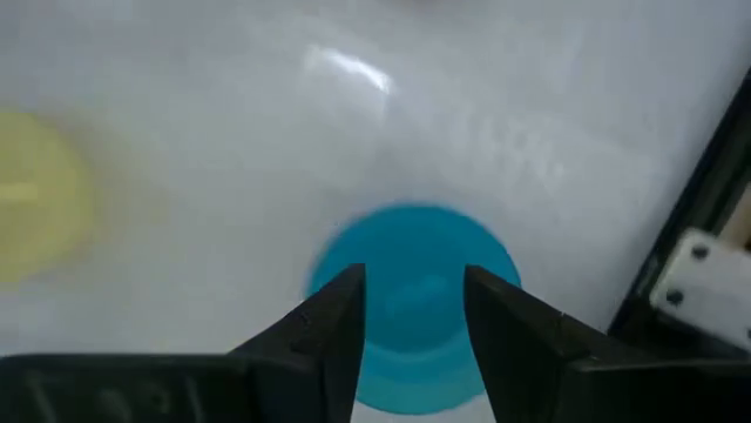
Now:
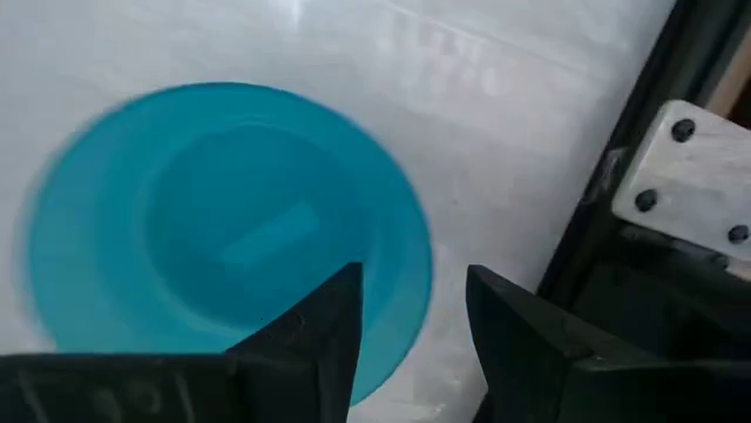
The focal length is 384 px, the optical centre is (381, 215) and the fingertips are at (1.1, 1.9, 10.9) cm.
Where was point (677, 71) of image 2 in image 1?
[706, 195]
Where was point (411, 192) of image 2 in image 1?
[513, 264]
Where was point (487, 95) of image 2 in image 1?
[556, 190]
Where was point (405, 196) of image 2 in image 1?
[509, 268]
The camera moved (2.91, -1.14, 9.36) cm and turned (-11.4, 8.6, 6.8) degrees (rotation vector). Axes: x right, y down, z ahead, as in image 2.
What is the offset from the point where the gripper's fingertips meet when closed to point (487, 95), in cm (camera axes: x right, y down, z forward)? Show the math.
Same point in image 1: (556, 190)
Lens distortion: small
Without the rotation = (556, 190) rotated by (11.4, -8.6, -6.8) degrees = (487, 98)
Disparity in y = 98 - 95 = 3 px, too small to triangulate
Depth by eye ≈ 15.2 cm
Right of the camera = (x - centre x) · depth / focal length = (487 - 381) · 15.2 / 384 = 4.2 cm
Down from the camera = (y - centre y) · depth / focal length = (95 - 215) · 15.2 / 384 = -4.8 cm
From the fingertips = (right, down, depth) - fingertips = (4.2, -4.8, 15.2) - (1.1, 1.9, 10.9) = (3.1, -6.7, 4.3) cm
Between the fingers? no
